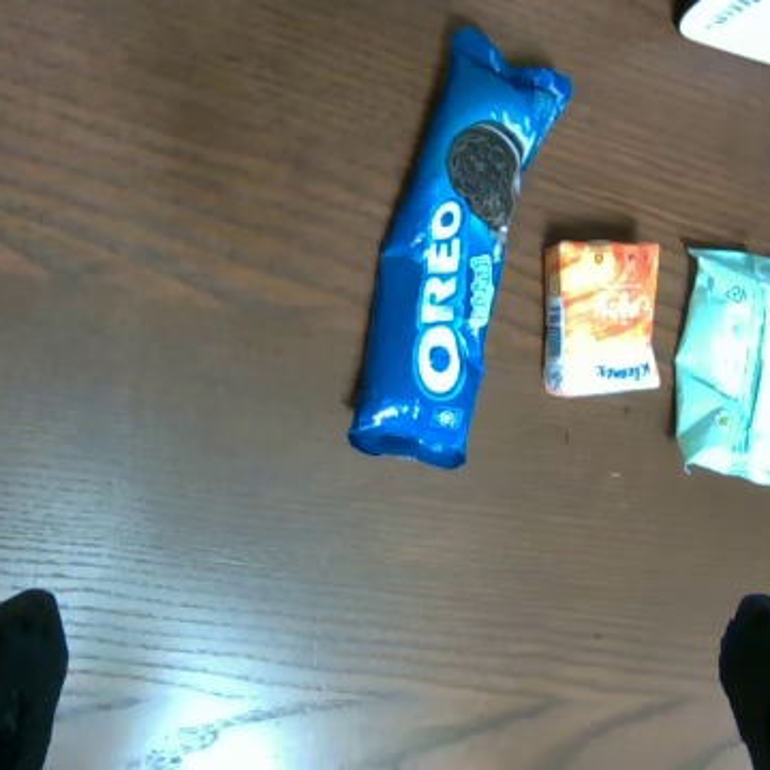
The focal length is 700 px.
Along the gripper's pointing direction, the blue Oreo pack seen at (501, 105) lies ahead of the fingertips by 26 cm.
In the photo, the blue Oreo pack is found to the right of the gripper.
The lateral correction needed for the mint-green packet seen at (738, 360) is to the right.
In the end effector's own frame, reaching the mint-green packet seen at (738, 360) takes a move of 18 cm right, 7 cm down and 26 cm forward.
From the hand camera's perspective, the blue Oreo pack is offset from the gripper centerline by 5 cm up.
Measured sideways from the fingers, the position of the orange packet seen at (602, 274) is 10 cm right.
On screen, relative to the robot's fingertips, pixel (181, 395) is higher.
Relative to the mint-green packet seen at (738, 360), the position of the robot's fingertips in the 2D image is lower.
